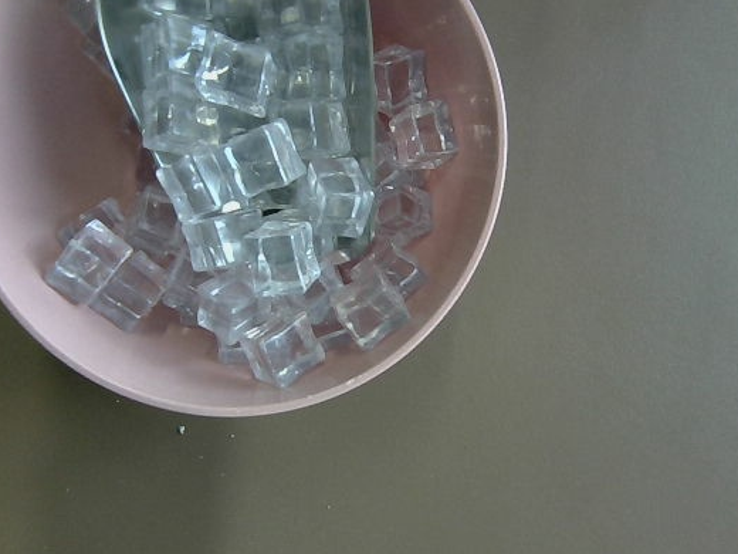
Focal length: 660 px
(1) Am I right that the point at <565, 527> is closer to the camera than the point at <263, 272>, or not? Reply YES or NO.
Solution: NO
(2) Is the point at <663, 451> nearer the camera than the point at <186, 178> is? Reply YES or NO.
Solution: NO
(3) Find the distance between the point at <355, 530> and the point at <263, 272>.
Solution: 0.162m
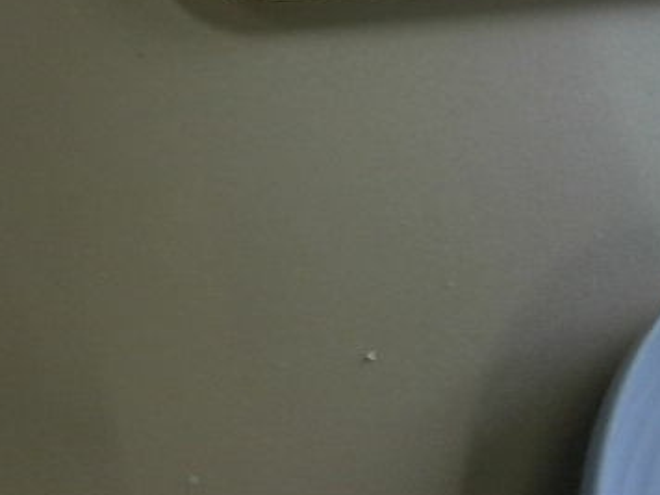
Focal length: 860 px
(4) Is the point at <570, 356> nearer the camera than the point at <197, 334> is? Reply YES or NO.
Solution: NO
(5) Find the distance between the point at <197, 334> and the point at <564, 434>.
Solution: 0.121m
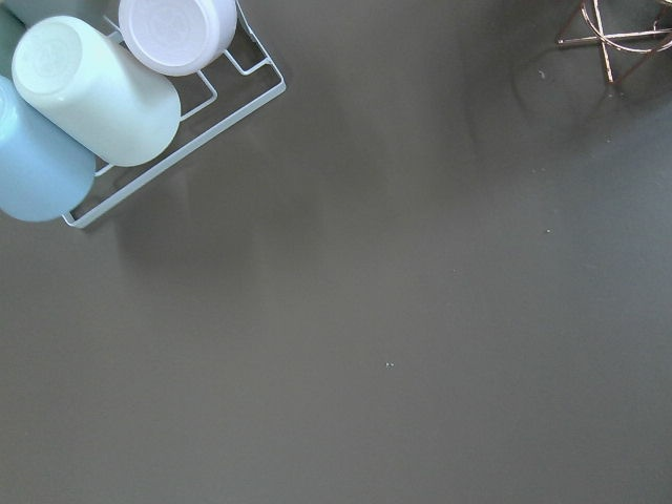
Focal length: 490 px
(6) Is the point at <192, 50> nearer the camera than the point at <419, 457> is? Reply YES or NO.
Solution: YES
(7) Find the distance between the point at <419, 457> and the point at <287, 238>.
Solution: 0.210m
